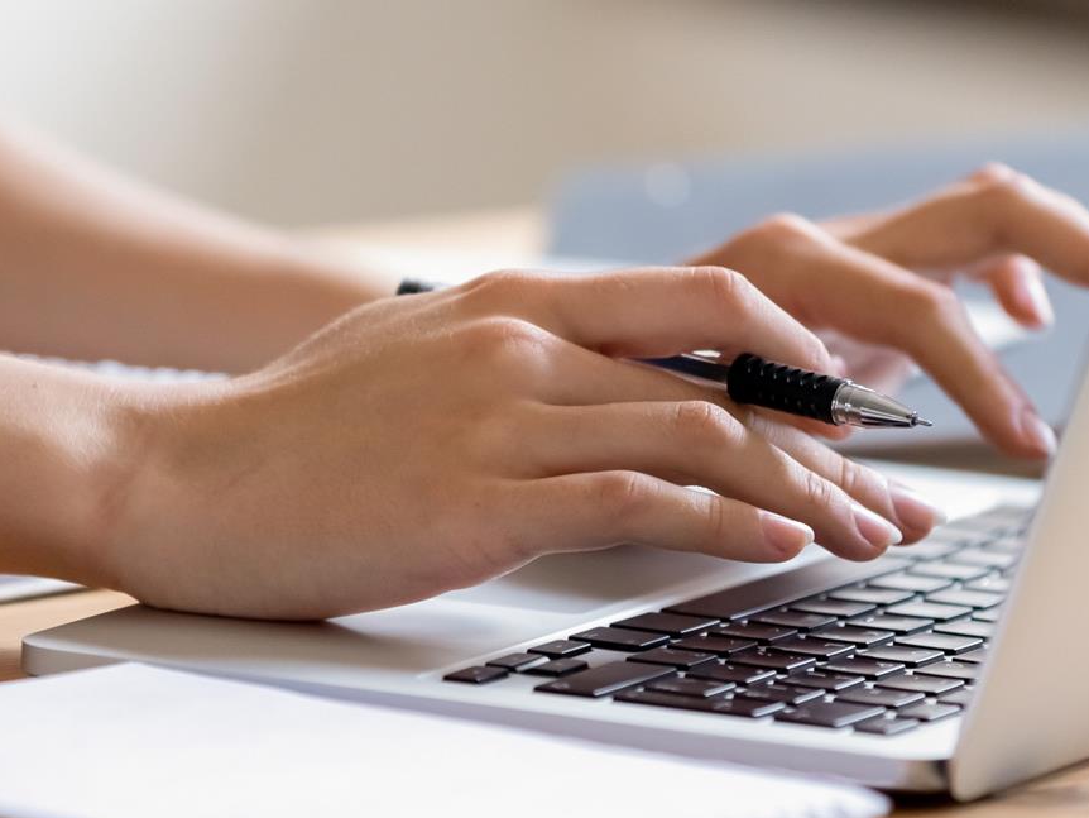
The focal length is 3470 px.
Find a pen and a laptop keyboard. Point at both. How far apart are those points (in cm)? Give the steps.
Pen: pixel (775, 387), depth ≈ 66.4 cm
Laptop keyboard: pixel (804, 641), depth ≈ 64.0 cm
Difference in the image plane ≈ 4.8 cm
Depth difference = 66.4 − 64.0 = 2.4 cm
Total distance = √(difference in the image plane² + depth difference²) = √(4.8² + 2.4²) = 5.4 cm
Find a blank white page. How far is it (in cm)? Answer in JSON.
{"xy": [262, 781], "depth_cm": 53.9}
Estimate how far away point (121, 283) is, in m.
0.919
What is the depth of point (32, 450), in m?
0.674
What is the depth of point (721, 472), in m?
0.653
